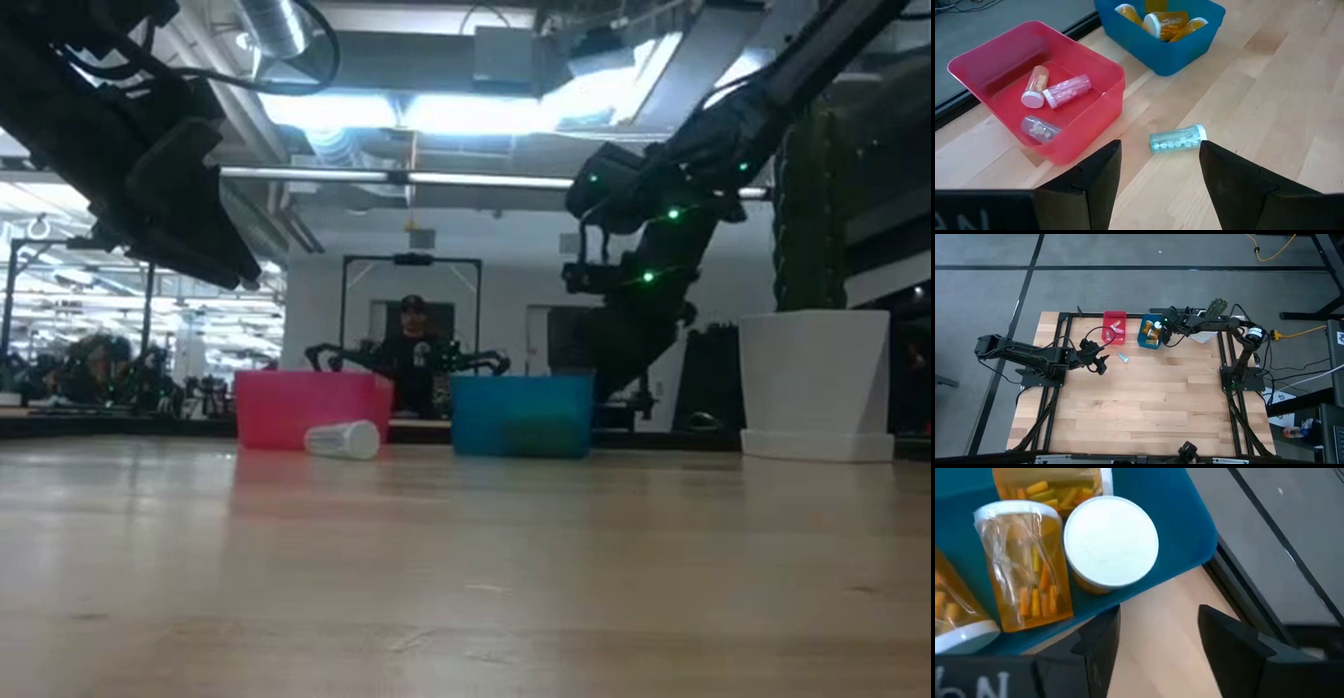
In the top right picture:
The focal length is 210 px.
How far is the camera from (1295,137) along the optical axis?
0.26 meters

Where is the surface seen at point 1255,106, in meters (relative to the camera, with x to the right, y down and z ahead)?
(0.159, -0.015, 0.287)

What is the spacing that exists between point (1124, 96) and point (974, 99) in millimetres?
210

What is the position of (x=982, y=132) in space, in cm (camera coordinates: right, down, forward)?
(-20.6, 2.0, 26.6)

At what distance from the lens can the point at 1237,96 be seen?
297 millimetres

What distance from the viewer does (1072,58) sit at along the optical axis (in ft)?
0.97

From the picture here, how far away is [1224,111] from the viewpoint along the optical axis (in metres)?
0.28

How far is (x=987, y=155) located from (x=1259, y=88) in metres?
0.38

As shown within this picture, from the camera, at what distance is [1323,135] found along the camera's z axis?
0.26 metres

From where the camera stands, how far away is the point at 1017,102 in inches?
11.51

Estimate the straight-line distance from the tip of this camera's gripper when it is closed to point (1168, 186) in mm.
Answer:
131

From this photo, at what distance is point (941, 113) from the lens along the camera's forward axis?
26.0 centimetres

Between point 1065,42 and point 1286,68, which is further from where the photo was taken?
point 1286,68

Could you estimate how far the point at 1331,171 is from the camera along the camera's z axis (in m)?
0.23

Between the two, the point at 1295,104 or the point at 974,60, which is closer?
the point at 974,60

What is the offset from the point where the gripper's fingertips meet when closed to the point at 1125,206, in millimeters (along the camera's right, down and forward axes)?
(-26, 73, 105)

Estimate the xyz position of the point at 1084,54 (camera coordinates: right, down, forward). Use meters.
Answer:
(-0.074, -0.082, 0.267)

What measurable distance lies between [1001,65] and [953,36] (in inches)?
83.75

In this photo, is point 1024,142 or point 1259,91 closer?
point 1024,142

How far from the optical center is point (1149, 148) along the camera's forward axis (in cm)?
25.3

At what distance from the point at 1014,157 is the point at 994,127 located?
0.06 metres

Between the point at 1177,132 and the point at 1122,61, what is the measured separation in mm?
165

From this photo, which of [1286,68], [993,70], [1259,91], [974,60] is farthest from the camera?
[1286,68]

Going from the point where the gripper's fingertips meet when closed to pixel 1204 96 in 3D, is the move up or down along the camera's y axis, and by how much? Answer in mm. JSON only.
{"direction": "up", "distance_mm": 50}

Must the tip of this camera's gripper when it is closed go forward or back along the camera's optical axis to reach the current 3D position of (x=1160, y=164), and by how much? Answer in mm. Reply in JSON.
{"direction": "forward", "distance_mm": 130}

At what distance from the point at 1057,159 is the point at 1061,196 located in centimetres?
18.3

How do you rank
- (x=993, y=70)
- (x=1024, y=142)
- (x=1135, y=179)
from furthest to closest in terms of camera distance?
1. (x=993, y=70)
2. (x=1135, y=179)
3. (x=1024, y=142)
